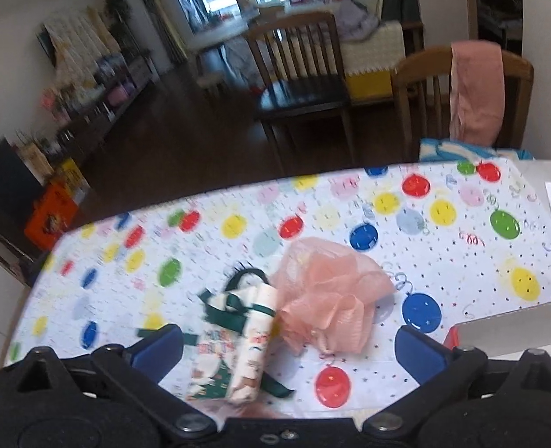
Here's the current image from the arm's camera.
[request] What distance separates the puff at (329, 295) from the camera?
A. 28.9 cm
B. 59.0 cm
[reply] A. 28.9 cm
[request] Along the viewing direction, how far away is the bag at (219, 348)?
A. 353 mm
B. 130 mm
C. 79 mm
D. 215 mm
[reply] A. 353 mm
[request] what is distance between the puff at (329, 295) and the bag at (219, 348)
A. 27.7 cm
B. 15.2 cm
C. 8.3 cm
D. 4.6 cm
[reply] B. 15.2 cm
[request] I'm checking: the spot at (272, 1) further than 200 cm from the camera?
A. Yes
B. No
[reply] A. Yes
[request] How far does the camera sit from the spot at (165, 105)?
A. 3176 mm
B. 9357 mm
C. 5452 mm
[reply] A. 3176 mm
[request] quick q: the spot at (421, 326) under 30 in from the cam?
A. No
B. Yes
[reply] B. Yes
